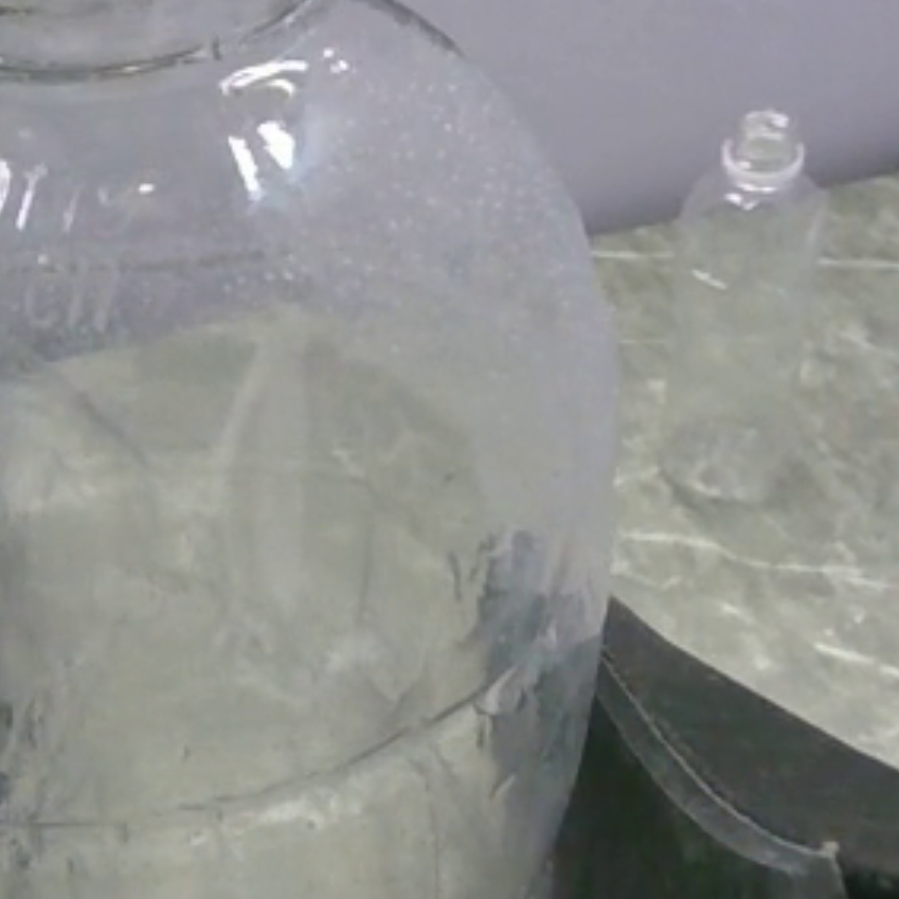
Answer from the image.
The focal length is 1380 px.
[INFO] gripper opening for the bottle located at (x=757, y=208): 6.2 centimeters
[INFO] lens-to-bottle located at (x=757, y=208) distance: 57.3 centimeters
